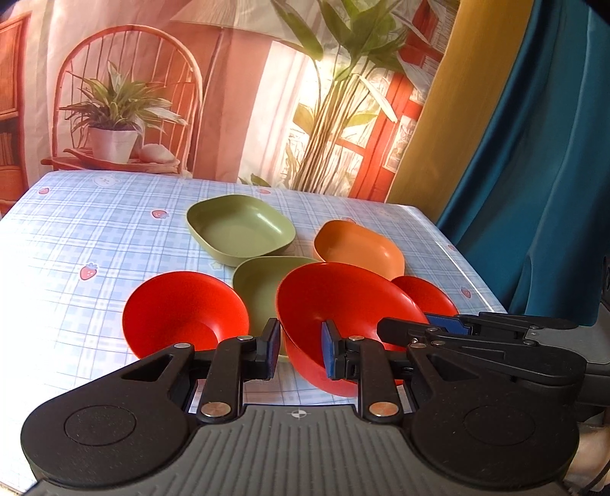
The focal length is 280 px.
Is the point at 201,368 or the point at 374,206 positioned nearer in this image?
the point at 201,368

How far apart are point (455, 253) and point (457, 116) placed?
41.3 cm

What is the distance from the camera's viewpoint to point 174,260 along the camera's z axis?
1.149 ft

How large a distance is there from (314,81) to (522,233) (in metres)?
0.553

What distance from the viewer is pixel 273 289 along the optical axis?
1.162 ft

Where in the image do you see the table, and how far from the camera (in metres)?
(95, 237), 0.334 metres

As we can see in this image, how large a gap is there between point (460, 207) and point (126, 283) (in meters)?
0.872

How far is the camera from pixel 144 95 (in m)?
0.486

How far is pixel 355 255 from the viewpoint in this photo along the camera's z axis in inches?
18.46

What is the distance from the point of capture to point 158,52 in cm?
43.0

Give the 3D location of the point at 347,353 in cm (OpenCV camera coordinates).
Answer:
(1.9, 3.9, 10.7)

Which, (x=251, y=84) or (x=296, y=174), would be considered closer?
(x=251, y=84)

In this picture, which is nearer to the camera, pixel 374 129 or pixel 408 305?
pixel 408 305

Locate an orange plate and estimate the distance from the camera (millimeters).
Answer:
(360, 248), 485 millimeters

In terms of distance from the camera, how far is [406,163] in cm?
71.8

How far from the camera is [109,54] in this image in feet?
1.311

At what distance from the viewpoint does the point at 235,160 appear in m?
0.642

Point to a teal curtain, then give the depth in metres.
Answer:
[534,153], 0.442 metres

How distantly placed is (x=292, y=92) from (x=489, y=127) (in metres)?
0.570

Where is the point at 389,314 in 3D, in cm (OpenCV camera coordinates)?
(7.0, 4.5, 21.0)

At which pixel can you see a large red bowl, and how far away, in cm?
(343, 317), 21.5 cm
